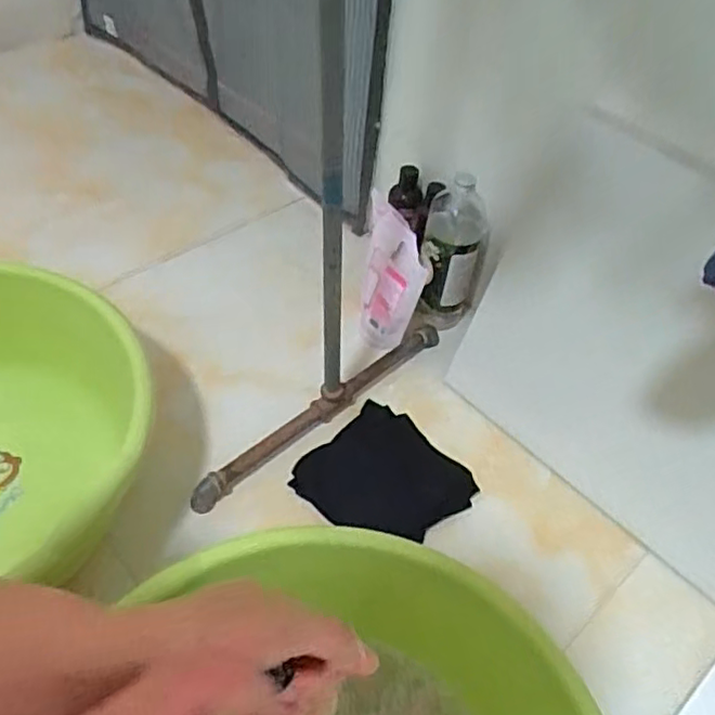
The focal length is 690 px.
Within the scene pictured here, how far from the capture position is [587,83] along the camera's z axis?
73.0 cm

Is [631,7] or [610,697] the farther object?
[610,697]

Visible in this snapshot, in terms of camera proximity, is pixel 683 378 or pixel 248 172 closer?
pixel 683 378

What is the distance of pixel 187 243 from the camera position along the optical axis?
3.713 feet

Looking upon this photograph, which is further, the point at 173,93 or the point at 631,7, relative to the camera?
the point at 173,93

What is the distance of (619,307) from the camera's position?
794mm

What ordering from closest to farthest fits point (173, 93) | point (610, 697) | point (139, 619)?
point (139, 619) < point (610, 697) < point (173, 93)

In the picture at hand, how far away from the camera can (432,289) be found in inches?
38.23

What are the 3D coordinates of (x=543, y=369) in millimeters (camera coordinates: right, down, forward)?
(237, 16, 875)

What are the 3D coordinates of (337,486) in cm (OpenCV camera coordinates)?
(-2.5, 15.9, 83.9)

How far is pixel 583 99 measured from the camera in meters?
0.742

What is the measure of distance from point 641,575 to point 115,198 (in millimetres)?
1004

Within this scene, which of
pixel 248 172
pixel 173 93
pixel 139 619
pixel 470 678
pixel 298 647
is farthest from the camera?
pixel 173 93

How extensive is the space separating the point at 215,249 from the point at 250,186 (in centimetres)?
17.2

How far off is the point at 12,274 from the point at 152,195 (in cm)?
41.8

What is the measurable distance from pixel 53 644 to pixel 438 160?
0.904 meters

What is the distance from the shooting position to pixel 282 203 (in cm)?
120.0

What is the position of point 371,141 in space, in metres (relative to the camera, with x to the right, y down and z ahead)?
(0.021, -0.341, 1.081)

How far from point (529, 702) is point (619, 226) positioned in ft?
1.634

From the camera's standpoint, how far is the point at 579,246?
79.6cm

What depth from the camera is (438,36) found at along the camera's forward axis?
3.066 feet

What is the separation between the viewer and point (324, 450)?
0.855m

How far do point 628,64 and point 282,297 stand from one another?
0.525m
